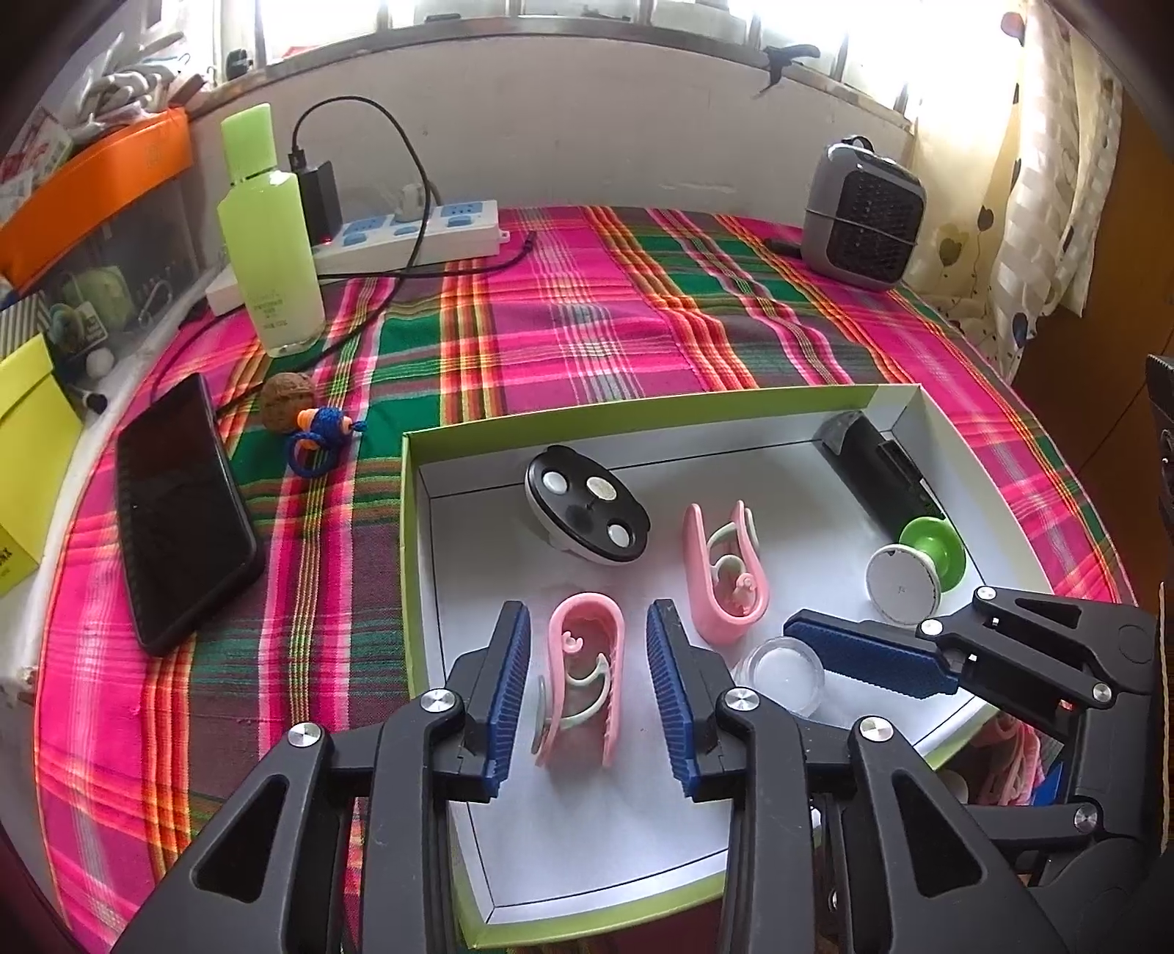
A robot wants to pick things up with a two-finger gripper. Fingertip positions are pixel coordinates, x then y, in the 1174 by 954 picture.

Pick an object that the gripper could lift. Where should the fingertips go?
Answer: [[250, 418], [376, 450]]

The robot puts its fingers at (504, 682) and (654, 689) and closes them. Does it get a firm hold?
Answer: Yes

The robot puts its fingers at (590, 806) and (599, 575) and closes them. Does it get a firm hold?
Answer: No

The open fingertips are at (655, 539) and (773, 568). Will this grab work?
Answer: Yes

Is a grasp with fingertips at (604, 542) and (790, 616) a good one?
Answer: No

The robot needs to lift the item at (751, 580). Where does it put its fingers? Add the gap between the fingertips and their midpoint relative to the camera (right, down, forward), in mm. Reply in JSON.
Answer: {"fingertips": [[655, 578], [776, 578]], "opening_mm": 44, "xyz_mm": [45, 27, 148]}

